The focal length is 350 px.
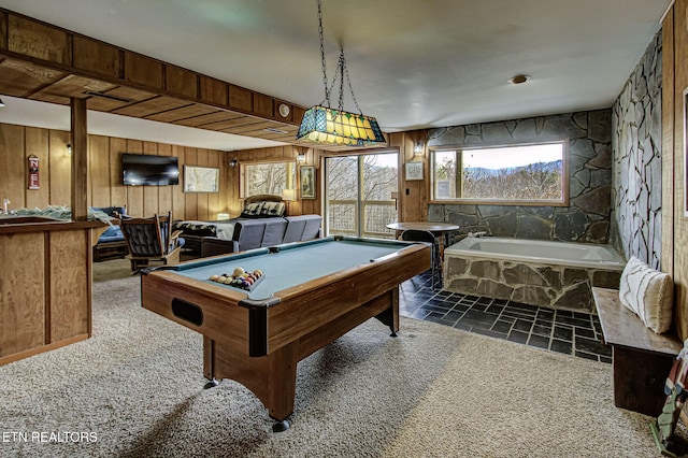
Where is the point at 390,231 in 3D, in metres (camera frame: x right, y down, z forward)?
(1.01, 0.06, 7.45)

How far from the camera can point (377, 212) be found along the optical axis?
7.52m

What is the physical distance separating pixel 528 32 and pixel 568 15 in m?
0.28

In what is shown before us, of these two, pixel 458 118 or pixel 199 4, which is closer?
pixel 199 4

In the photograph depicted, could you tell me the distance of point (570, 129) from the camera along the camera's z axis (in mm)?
5164

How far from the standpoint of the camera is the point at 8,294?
2580 millimetres

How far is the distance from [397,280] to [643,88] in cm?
281

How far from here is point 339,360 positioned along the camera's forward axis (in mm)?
2584

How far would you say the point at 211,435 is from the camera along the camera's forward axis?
1.77 meters

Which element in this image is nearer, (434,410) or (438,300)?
(434,410)

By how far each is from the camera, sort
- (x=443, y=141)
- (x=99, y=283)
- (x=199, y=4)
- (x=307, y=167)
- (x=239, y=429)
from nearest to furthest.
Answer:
(x=239, y=429)
(x=199, y=4)
(x=99, y=283)
(x=443, y=141)
(x=307, y=167)

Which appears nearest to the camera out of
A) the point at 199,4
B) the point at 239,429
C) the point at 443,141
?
the point at 239,429

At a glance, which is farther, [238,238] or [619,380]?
[238,238]

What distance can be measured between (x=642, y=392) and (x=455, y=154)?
485 centimetres

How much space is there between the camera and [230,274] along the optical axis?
6.91 ft

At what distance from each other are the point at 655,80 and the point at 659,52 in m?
0.20

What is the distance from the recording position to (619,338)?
6.54 ft

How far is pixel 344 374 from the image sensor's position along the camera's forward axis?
93.7 inches

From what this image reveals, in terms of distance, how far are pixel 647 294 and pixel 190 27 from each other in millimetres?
3536

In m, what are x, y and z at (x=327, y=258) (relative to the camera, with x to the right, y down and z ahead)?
(-0.13, 0.22, 2.63)

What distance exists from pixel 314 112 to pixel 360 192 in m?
5.01

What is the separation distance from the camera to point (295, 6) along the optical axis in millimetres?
2229

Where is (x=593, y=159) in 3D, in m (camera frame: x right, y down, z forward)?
(3.62, -1.00, 5.01)
